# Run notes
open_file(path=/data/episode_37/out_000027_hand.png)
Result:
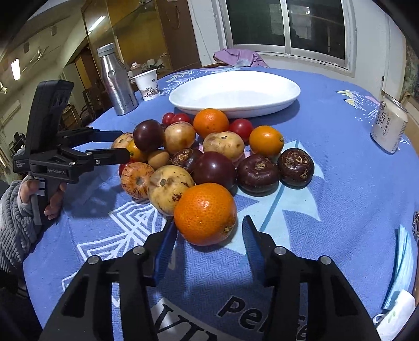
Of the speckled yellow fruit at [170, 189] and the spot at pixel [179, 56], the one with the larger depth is the spot at pixel [179, 56].
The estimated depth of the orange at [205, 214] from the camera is 0.099 m.
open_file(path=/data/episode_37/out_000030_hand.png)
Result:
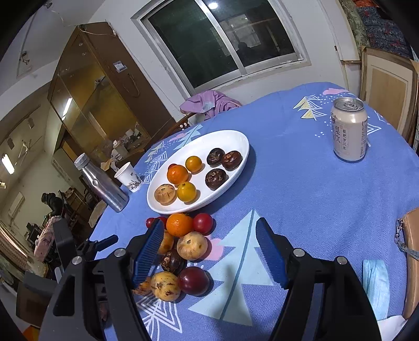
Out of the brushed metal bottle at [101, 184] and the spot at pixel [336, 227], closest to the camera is the spot at pixel [336, 227].
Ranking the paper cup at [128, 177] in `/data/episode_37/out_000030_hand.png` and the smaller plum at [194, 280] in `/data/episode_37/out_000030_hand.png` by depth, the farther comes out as the paper cup.
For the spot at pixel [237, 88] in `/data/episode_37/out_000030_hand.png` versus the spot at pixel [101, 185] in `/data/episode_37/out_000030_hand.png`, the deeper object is the spot at pixel [237, 88] in `/data/episode_37/out_000030_hand.png`.
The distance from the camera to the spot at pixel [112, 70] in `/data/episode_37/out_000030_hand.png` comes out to 0.900 m.
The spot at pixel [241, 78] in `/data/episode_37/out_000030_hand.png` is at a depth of 1.186 m.
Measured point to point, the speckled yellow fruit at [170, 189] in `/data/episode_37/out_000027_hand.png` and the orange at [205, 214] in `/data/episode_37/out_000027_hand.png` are 0.041 m apart.
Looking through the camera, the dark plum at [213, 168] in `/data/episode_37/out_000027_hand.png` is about 0.133 m away.
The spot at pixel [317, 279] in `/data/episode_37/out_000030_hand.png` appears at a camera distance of 0.060 m.
